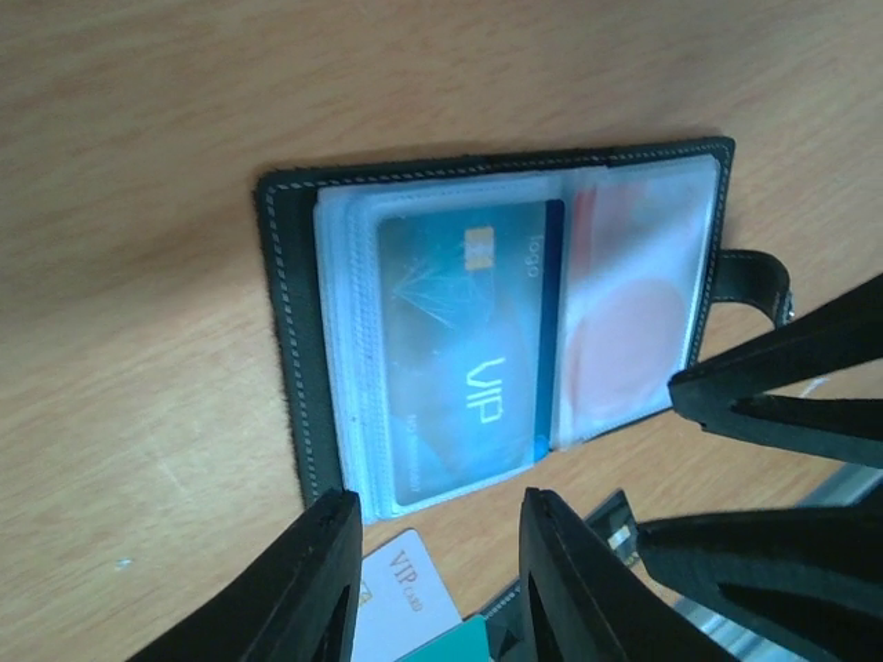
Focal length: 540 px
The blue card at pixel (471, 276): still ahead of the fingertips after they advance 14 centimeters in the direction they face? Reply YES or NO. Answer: NO.
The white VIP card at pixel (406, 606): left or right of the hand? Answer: left
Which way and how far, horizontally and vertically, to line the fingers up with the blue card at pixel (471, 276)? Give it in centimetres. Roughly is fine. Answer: right: 1, up: 2
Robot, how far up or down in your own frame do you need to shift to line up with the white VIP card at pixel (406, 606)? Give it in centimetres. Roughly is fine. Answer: down: 10
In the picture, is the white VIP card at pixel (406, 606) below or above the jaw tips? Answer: Below.
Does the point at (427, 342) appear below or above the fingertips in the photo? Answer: Above.
